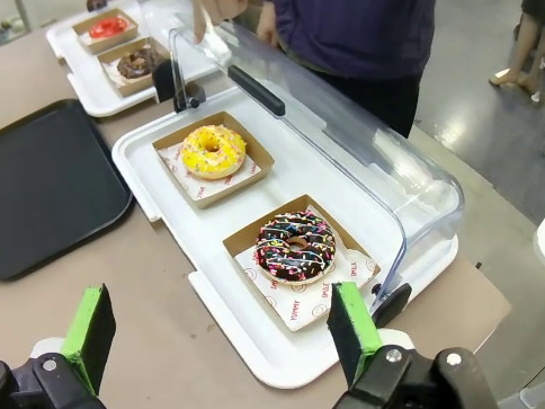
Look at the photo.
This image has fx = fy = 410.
Question: What depth does the camera see the sprinkled donut at (295, 243) at in inches? Round it. Digits only.
Answer: 18

Question: how wide would u say the sprinkled donut at (295, 243) is
I need it in inches. Round it. Digits only.
Answer: 4

Question: From the square brown cardboard holder at (258, 153), how far is the black tray at (47, 189) in inches? Round it. Digits only.
Answer: 13

